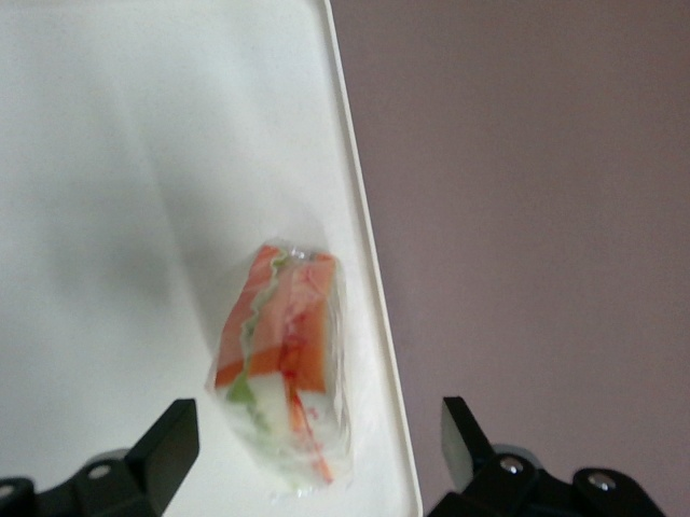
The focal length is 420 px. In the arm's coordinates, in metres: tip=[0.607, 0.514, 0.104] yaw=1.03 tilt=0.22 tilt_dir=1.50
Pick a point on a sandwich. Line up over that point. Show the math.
Sandwich: pixel (284, 360)
Going straight down, the gripper lands at: (321, 396)
Error right in the image ≈ -0.014 m
Error up in the image ≈ 0.015 m
Image right, in the arm's axes = (cos(yaw), sin(yaw)) = (cos(1.03), sin(1.03)) = (0.515, 0.857)
Image up, in the arm's axes = (-sin(yaw), cos(yaw)) = (-0.857, 0.515)
Move = error right × image right + error up × image up = -0.014 × (0.515, 0.857) + 0.015 × (-0.857, 0.515) = (-0.020, -0.004) m
Goal = tip + move = (0.607, 0.514) + (-0.020, -0.004) = (0.587, 0.510) m
Length of the move = √((-0.020)² + (-0.004)²) = 0.02040 m
Lined up already (within 0.02 m)? 0.02040 ≥ 0.02, so no
